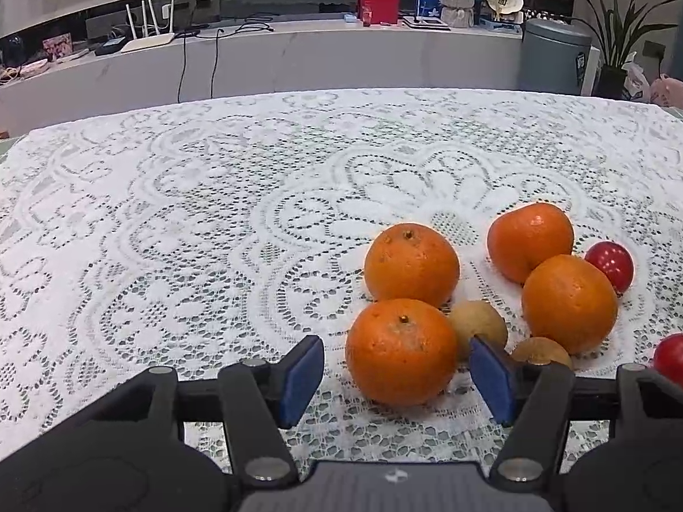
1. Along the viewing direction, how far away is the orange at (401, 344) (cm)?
15.1 centimeters
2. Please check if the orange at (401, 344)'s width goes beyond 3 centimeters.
yes
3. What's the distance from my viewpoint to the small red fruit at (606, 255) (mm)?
217 millimeters
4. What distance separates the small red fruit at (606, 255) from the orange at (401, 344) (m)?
0.135 meters
